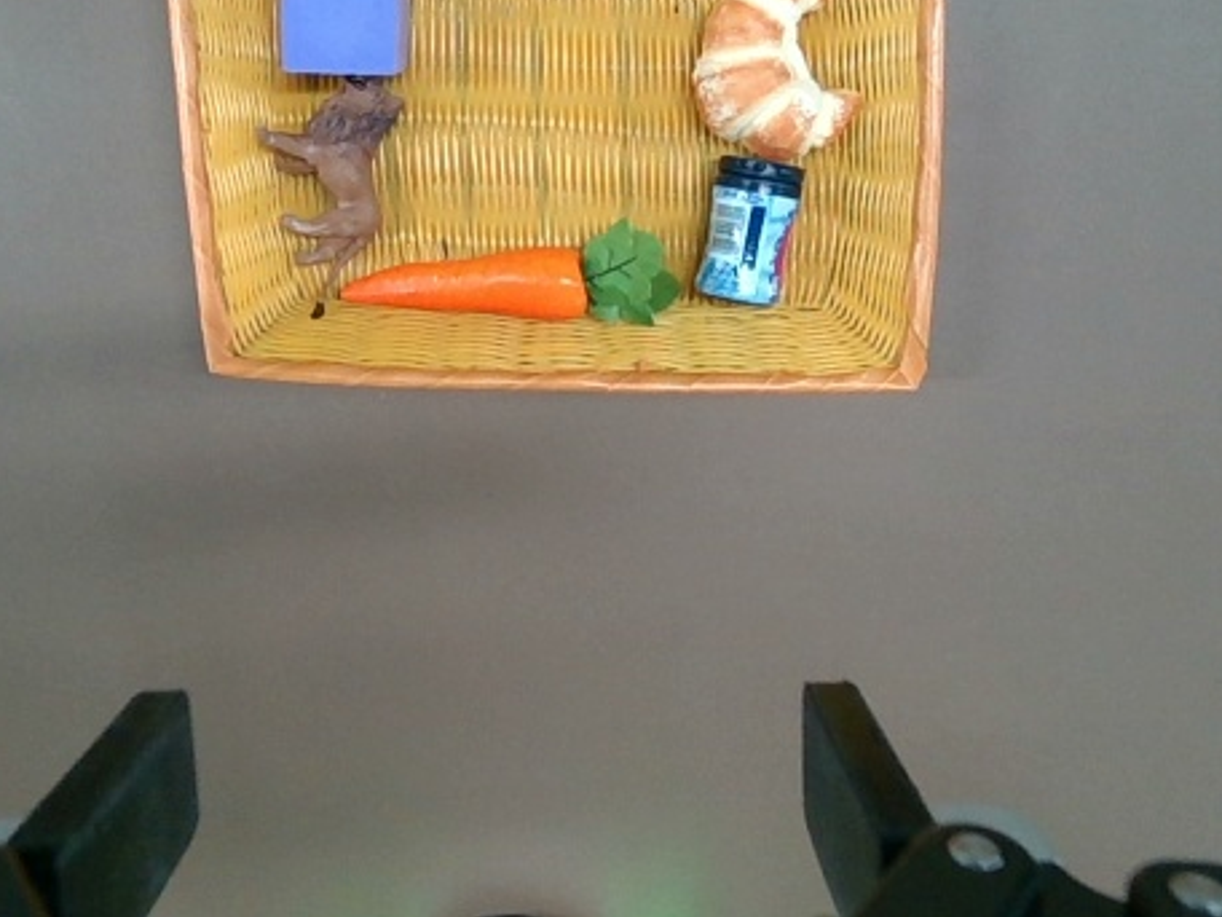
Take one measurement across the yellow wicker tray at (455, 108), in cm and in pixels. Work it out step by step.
Actual size ~ 39.4 cm
Endpoints: (180, 108), (941, 108)
Size in pixels = 941 - 180 = 761 px
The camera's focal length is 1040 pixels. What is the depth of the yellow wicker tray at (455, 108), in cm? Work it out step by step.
Depth = focal length * actual size / size in pixels = 1040 * 39.4 / 761 = 53.8 cm
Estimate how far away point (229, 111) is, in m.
0.56
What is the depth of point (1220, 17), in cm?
58.2
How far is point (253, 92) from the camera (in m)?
0.57
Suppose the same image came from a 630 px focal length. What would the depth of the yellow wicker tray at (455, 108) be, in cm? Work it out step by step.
Depth = focal length * actual size / size in pixels = 630 * 39.4 / 761 = 32.6 cm
